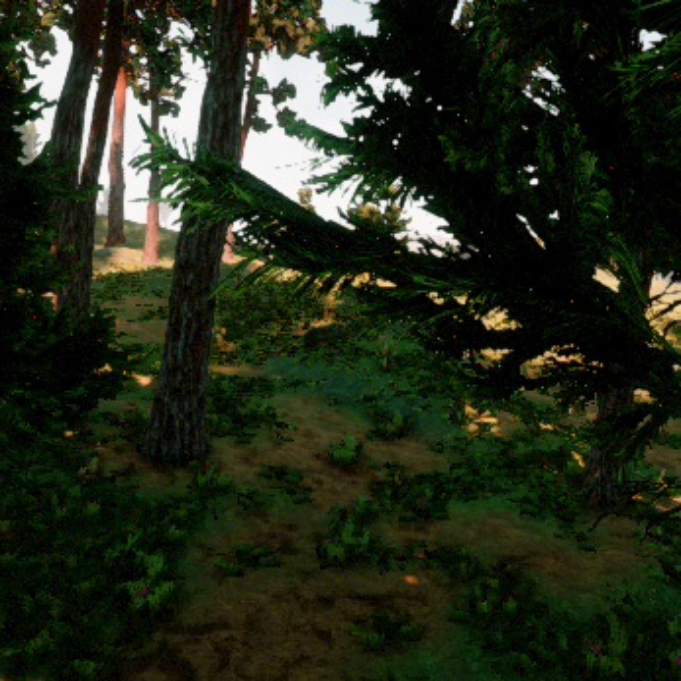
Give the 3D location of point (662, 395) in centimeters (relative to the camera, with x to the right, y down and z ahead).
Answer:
(168, 29, 304)

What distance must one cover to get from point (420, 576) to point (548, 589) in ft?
5.66

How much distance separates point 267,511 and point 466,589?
11.9 ft

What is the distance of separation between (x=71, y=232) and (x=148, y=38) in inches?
319

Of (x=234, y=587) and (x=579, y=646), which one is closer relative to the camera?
(x=579, y=646)

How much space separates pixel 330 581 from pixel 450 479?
401 centimetres

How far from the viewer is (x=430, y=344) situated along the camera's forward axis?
3.43 metres

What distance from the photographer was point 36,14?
44.4 meters

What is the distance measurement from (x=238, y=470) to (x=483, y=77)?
10305mm

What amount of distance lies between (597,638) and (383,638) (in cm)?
246

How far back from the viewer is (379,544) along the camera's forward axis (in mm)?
9336

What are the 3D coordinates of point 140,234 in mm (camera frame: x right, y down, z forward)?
(-16353, -9007, 56683)

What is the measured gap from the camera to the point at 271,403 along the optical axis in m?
16.3

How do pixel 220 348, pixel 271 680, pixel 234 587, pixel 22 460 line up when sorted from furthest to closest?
pixel 220 348, pixel 22 460, pixel 234 587, pixel 271 680

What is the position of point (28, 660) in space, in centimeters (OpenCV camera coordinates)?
(-296, 312, 674)

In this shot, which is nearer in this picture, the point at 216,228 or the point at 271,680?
the point at 271,680

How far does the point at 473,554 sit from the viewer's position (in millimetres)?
8876

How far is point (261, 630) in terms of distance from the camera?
24.4 ft

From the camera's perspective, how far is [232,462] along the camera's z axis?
1192 cm

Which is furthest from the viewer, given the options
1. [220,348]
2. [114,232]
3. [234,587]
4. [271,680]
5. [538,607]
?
[114,232]

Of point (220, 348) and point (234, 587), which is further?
point (220, 348)

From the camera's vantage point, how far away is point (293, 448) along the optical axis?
13.2 meters

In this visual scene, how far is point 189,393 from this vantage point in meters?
11.6
